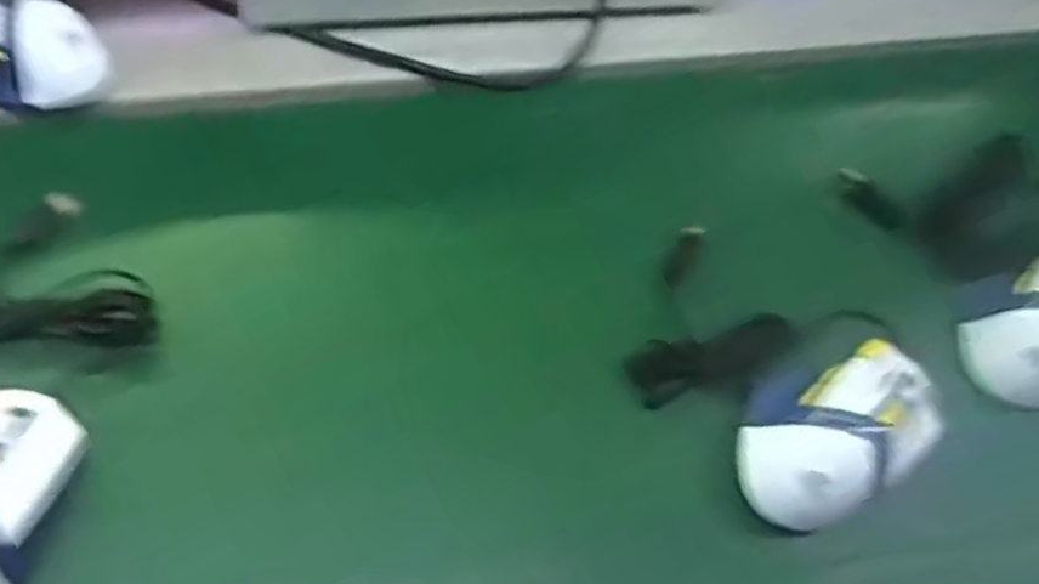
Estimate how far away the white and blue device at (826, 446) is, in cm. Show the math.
Edge pixels: (738, 486), (935, 388)
Actual span: about 11.3 cm
Span in the image = sqrt((935 - 738)^2 + (486 - 388)^2) = 220 px
Focal length: about 950 px
Depth = focal length * actual span / span in the image = 950 * 11.3 / 220 = 48.8 cm
